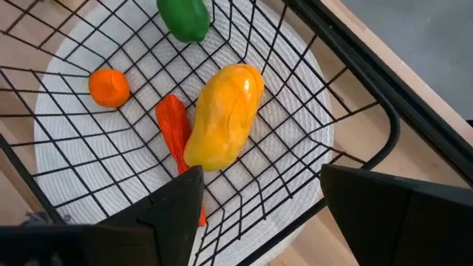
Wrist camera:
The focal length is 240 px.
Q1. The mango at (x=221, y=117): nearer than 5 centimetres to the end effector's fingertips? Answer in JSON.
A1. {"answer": false}

